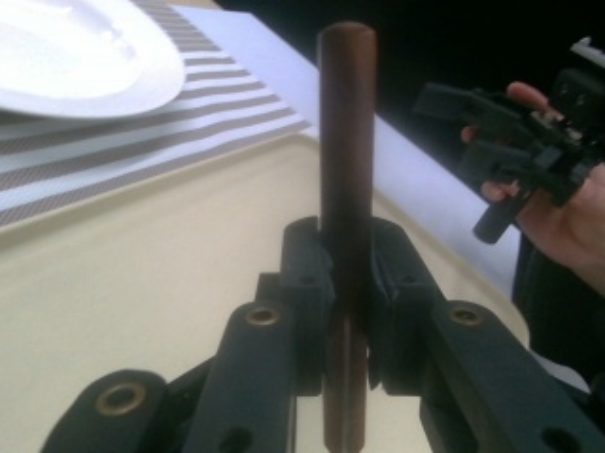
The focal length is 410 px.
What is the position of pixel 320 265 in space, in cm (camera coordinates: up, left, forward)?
(-0.7, -0.3, 7.9)

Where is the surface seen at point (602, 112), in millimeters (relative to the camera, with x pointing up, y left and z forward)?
(76, -198, 270)

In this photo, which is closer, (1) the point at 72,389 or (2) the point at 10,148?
(1) the point at 72,389

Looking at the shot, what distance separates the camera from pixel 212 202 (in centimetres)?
26.8

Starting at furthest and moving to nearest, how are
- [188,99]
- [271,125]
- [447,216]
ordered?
[447,216]
[271,125]
[188,99]

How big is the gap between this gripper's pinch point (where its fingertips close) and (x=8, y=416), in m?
0.128

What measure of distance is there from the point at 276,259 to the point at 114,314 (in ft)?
0.353

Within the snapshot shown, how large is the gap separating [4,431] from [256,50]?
47.6cm

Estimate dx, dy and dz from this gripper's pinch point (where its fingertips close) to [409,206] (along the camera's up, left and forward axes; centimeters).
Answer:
(2.8, -10.2, 31.4)

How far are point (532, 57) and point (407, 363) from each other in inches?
43.38

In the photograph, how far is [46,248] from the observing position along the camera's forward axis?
0.615ft

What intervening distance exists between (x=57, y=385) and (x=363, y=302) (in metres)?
0.133

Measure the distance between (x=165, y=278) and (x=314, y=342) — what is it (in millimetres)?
157

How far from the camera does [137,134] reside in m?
0.281

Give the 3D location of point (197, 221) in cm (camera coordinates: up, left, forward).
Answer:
(0.3, 6.4, 25.0)

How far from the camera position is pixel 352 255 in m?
0.082

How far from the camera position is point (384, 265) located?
0.262 feet

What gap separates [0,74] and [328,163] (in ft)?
0.861

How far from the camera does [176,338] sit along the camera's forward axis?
0.630 ft

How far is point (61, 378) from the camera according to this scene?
0.512 ft

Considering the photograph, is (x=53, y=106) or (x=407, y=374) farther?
(x=53, y=106)

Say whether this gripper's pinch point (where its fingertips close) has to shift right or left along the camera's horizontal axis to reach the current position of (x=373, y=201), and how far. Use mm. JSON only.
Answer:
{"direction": "right", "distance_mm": 57}

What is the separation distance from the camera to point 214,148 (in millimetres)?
317

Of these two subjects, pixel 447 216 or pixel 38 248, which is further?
pixel 447 216

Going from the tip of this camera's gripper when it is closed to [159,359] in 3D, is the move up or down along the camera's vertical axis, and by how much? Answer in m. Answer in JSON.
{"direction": "down", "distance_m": 0.052}

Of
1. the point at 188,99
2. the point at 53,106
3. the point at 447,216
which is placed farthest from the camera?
the point at 447,216

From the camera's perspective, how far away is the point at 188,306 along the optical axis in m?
0.207
